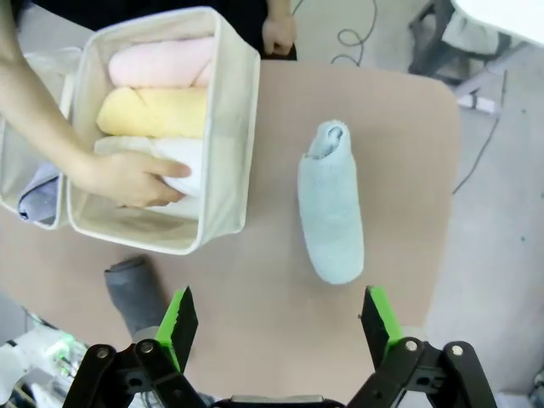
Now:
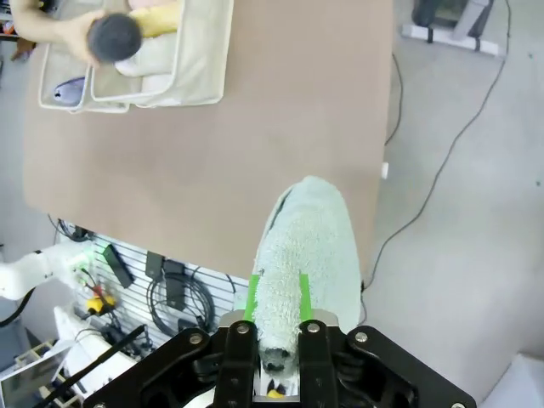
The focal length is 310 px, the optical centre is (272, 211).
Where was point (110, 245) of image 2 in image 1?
hidden
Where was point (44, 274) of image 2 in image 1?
[23, 368]
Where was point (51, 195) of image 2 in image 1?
[21, 285]
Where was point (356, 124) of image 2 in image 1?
[408, 272]
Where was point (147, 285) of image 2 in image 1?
hidden
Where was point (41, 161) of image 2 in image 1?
[5, 243]
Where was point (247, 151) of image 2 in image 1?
[277, 294]
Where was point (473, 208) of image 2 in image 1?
[461, 268]
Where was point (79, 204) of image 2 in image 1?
[57, 307]
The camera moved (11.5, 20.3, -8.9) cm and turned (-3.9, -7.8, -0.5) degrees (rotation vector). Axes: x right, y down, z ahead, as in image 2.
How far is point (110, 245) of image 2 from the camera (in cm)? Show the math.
Same point in image 1: hidden, so can't triangulate
Depth by eye ≈ 94.1 cm
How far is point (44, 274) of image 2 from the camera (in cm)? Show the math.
Same point in image 1: (23, 368)
Lens distortion: too large to triangulate
Depth by eye ≈ 82.7 cm
